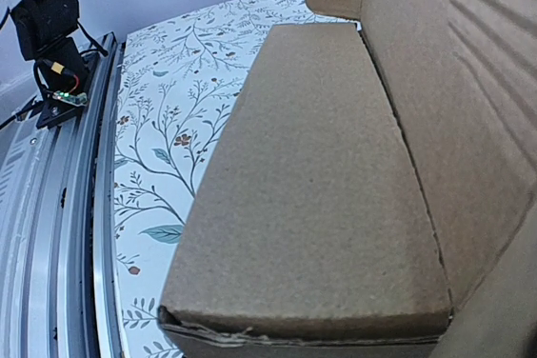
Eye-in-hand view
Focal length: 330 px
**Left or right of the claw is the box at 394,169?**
Right.

